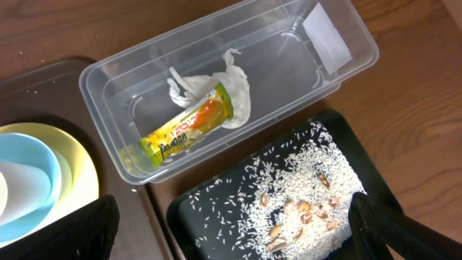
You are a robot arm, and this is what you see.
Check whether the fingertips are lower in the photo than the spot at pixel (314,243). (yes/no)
No.
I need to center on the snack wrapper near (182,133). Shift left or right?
The answer is left.
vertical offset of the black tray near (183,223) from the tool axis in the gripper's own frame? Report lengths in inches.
You'd move 6.9in down.
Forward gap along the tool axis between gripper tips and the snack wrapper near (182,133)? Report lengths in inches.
It's 8.1in.
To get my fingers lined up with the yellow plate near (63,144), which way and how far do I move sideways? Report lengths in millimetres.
214mm to the left.
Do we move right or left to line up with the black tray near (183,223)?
That's left.
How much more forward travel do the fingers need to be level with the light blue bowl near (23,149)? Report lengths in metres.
Around 0.160m forward.
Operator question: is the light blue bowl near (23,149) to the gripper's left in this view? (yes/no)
Yes.
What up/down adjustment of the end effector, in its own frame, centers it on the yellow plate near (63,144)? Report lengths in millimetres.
You'd move 70mm down.
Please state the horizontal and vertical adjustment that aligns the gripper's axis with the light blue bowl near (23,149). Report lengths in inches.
Shift 9.4in to the left and 2.4in down.
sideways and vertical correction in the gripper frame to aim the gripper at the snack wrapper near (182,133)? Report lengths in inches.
Shift 2.5in to the left and 2.4in down.
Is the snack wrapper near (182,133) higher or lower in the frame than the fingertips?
The snack wrapper near (182,133) is higher in the frame.
